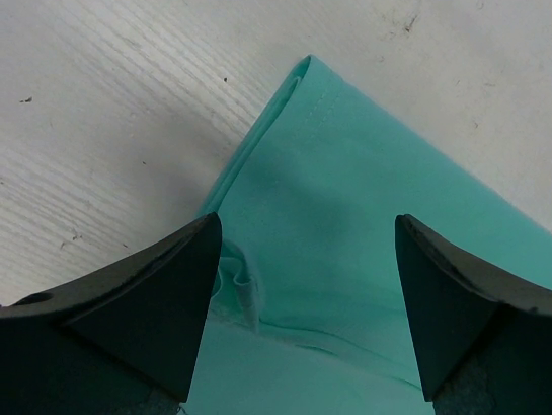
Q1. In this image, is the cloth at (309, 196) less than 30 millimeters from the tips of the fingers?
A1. no

